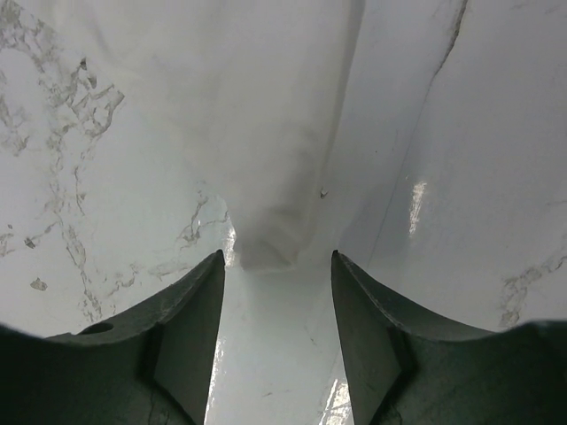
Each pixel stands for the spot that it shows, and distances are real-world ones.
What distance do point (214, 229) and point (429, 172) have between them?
0.314 feet

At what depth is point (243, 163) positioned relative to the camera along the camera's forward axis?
0.491 feet

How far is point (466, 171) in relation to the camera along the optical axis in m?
0.132

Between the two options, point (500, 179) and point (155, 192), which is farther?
point (155, 192)

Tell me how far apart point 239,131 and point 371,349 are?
0.331 feet

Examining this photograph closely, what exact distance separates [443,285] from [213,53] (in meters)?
0.136

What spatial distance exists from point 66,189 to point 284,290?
121 mm

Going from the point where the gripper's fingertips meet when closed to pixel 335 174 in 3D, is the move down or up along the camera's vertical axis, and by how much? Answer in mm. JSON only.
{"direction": "up", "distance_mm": 37}

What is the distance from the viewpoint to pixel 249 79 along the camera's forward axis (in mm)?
140

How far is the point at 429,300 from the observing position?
0.485 feet

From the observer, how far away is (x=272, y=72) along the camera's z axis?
0.451ft

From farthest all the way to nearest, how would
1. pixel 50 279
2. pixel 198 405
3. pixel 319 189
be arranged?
pixel 50 279, pixel 319 189, pixel 198 405

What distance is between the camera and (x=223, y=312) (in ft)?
0.565

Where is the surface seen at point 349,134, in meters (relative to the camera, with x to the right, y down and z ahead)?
(0.027, -0.032, 0.137)

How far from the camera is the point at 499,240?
136mm

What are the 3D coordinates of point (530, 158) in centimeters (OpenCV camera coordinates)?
(9.2, -2.0, 12.6)

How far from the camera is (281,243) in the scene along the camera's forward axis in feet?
0.506

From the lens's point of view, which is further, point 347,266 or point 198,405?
point 347,266

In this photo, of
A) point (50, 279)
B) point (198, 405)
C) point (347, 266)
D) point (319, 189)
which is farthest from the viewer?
point (50, 279)

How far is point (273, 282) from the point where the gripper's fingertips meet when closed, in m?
0.018

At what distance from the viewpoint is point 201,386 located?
103 millimetres

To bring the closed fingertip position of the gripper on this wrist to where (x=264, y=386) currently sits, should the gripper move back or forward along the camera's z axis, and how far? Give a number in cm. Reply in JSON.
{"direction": "forward", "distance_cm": 2.9}

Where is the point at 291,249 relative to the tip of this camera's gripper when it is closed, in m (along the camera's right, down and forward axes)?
(0.006, -0.005, 0.006)

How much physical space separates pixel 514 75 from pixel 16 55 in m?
0.212

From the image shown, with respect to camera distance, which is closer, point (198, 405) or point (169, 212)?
point (198, 405)

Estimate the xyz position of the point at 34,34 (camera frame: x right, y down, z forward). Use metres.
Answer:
(-0.113, -0.082, 0.156)
